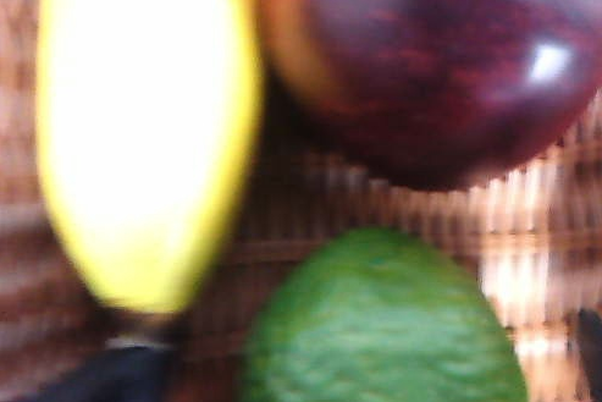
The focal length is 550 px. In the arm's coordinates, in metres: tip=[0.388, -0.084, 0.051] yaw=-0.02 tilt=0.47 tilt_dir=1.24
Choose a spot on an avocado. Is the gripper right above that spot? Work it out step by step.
Avocado: at (381, 378)
Spot straight below the gripper: (382, 327)
Gap right in the image ≈ -0.005 m
Gap up in the image ≈ -0.003 m
Image right, in the arm's axes = (cos(yaw), sin(yaw)) = (cos(-0.02), sin(-0.02)) = (1.000, -0.020)
Image up, in the arm's axes = (-sin(yaw), cos(yaw)) = (0.020, 1.000)
Move = gap right × image right + gap up × image up = -0.005 × (1.000, -0.020) + (-0.003) × (0.020, 1.000) = (-0.005, -0.003) m
New position = tip + move = (0.388, -0.084) + (-0.005, -0.003) = (0.383, -0.087) m
Length of the move = √((-0.005)² + (-0.003)²) = 0.006 m
Lined up (within 0.02 m)? 0.006 < 0.02, so yes
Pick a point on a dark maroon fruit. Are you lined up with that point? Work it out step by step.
Dark maroon fruit: at (443, 34)
Spot straight below the gripper: (382, 327)
Gap right in the image ≈ 0.002 m
Gap up in the image ≈ 0.050 m
Image right, in the arm's axes = (cos(yaw), sin(yaw)) = (cos(-0.02), sin(-0.02)) = (1.000, -0.020)
Image up, in the arm's axes = (-sin(yaw), cos(yaw)) = (0.020, 1.000)
Move = gap right × image right + gap up × image up = 0.002 × (1.000, -0.020) + 0.050 × (0.020, 1.000) = (0.003, 0.050) m
New position = tip + move = (0.388, -0.084) + (0.003, 0.050) = (0.391, -0.034) m
Length of the move = √(0.003² + 0.050²) = 0.050 m
Lined up (within 0.02 m)? 0.050 ≥ 0.02, so no
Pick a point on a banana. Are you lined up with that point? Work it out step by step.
Banana: at (150, 71)
Spot straight below the gripper: (382, 327)
Gap right in the image ≈ -0.044 m
Gap up in the image ≈ 0.048 m
Image right, in the arm's axes = (cos(yaw), sin(yaw)) = (cos(-0.02), sin(-0.02)) = (1.000, -0.020)
Image up, in the arm's axes = (-sin(yaw), cos(yaw)) = (0.020, 1.000)
Move = gap right × image right + gap up × image up = -0.044 × (1.000, -0.020) + 0.048 × (0.020, 1.000) = (-0.043, 0.049) m
New position = tip + move = (0.388, -0.084) + (-0.043, 0.049) = (0.345, -0.035) m
Length of the move = √((-0.043)² + 0.049²) = 0.065 m
Lined up (within 0.02 m)? 0.065 ≥ 0.02, so no
